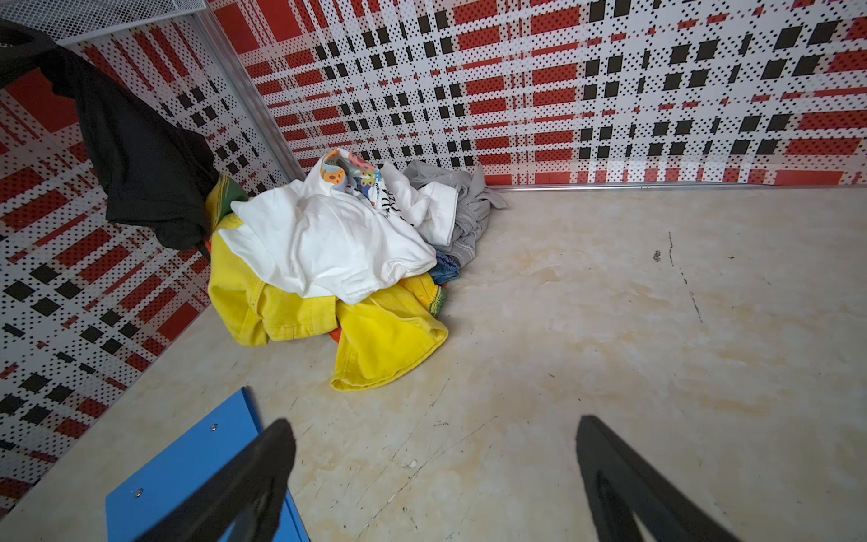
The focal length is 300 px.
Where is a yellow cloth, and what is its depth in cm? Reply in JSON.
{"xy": [393, 334], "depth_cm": 37.7}
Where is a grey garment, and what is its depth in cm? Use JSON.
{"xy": [477, 198], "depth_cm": 49.7}
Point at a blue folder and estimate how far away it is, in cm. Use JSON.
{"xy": [167, 480], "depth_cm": 34.5}
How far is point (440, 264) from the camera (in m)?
0.42
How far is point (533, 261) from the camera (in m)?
0.45
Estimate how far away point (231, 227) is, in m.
0.35
